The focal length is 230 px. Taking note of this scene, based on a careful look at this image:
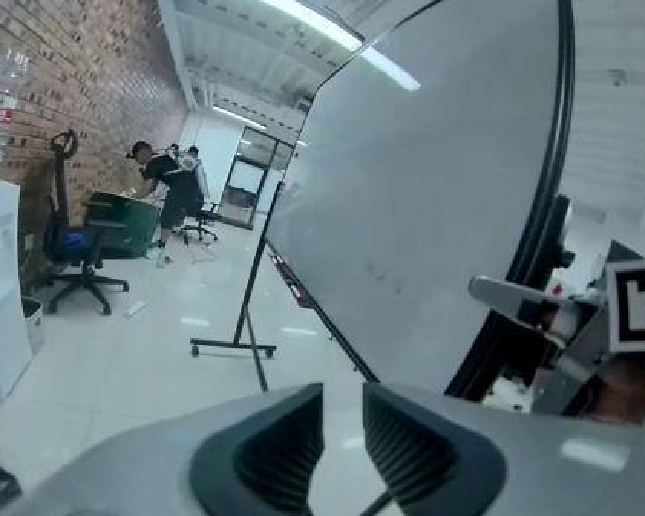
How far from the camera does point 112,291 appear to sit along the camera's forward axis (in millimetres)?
1322

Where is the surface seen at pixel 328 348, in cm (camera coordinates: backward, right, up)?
(-173.7, 4.7, -71.4)

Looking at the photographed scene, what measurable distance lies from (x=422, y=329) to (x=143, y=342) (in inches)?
56.73

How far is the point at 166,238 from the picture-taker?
2192 mm

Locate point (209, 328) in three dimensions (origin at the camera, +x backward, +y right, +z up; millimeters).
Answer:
(-1451, -779, -476)

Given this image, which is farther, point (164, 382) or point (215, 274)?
point (215, 274)

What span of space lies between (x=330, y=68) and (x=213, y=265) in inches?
103.29

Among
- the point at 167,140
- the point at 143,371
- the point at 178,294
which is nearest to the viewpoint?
the point at 143,371

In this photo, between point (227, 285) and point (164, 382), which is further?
point (227, 285)

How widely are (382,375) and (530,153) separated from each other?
332 millimetres

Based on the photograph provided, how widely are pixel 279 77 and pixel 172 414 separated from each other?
3816 millimetres

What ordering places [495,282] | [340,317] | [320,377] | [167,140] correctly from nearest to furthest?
[495,282]
[340,317]
[320,377]
[167,140]

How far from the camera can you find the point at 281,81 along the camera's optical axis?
2921 millimetres

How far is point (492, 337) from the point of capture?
0.193 metres

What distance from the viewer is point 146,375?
0.883 meters

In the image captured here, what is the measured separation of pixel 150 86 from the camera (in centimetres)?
185.5

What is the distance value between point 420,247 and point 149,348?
141.9 cm

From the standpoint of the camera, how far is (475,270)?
229 mm

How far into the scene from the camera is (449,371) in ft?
0.714

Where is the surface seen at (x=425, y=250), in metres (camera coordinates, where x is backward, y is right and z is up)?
(-0.293, 0.137, 0.011)

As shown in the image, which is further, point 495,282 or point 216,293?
point 216,293

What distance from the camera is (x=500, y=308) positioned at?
0.569 feet

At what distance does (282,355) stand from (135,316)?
100.5cm
